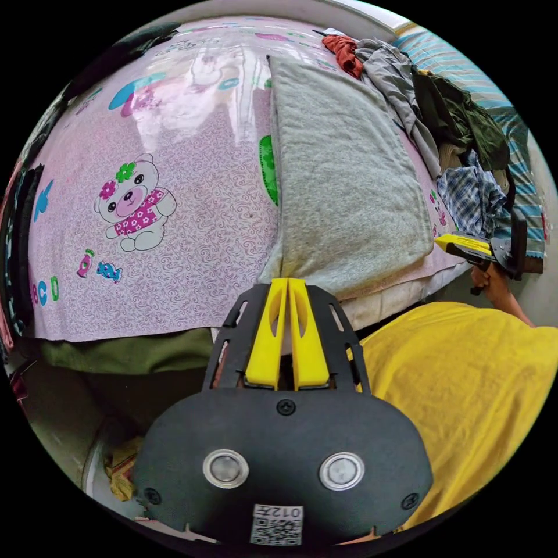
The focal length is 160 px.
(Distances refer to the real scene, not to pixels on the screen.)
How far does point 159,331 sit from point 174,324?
0.028 m

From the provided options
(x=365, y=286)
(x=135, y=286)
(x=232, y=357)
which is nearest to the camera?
(x=232, y=357)

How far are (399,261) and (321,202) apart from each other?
0.649 ft

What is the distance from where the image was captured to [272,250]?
8.33 inches

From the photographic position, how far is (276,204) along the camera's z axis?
21.1cm

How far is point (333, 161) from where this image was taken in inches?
8.09

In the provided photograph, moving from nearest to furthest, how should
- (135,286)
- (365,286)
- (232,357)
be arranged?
(232,357) < (135,286) < (365,286)

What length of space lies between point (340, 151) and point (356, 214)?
113 millimetres

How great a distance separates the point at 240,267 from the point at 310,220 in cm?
11.2

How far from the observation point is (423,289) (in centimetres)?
35.8

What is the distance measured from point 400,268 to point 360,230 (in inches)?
5.24

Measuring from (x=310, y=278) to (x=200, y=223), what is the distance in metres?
0.173

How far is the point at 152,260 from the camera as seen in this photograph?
0.189 m

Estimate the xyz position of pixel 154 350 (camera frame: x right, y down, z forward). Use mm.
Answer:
(-200, 103, 200)

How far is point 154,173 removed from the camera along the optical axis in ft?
0.574

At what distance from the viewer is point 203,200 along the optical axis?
196 mm

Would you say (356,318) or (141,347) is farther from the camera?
(356,318)

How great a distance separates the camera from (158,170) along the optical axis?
6.93 inches

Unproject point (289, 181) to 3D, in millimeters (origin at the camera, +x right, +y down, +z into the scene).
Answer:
(12, -135, 189)

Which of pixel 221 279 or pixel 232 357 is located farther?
pixel 221 279

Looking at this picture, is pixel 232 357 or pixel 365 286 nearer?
pixel 232 357

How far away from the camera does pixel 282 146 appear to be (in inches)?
7.02

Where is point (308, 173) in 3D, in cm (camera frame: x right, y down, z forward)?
(3.9, -15.5, 19.5)
